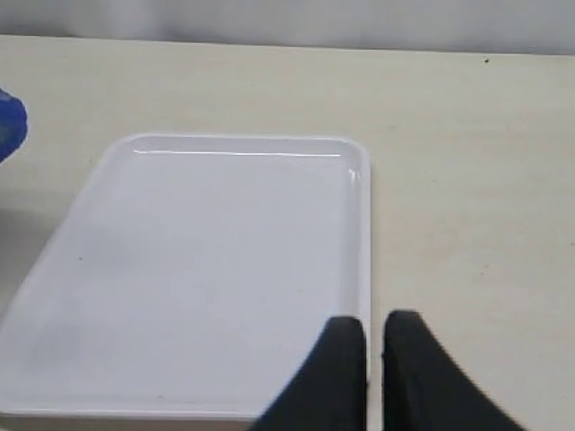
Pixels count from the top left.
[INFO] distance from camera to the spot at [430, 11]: 64.7cm
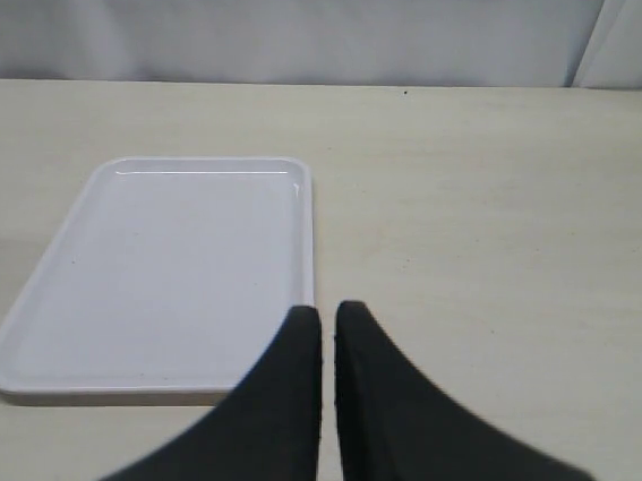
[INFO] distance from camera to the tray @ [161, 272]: 42.2cm
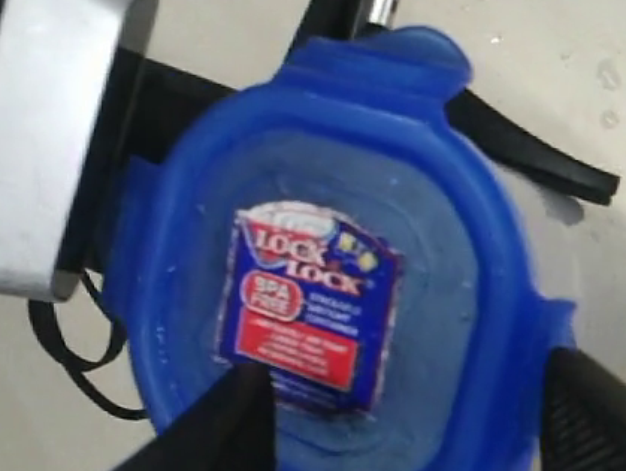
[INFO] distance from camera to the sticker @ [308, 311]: 13.5cm
